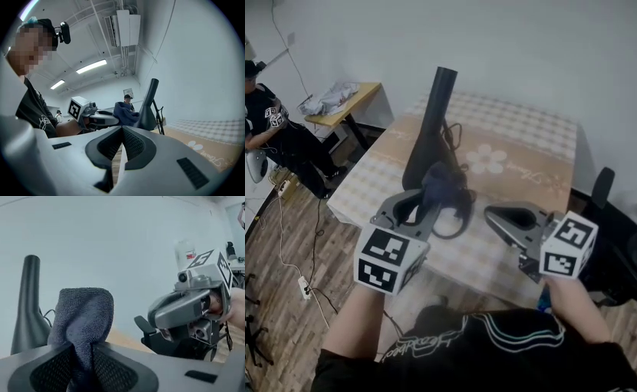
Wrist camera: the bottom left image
Compute the depth of the surface at 163,205 in camera coordinates. I need it in metres. Digits only.
1.56
How far is the dark cloth at 81,317 from me, looking through this camera (metres)? Digits only.
0.10
If I'm looking through this camera, how far away is the surface at 104,279 (metres)? Digits only.
1.13
What's farther from the viewpoint: the surface at 74,206 or the surface at 133,334?
surface at 133,334
The surface at 137,232 farther than the surface at 88,246 by (metres)? Digits only.
0.29
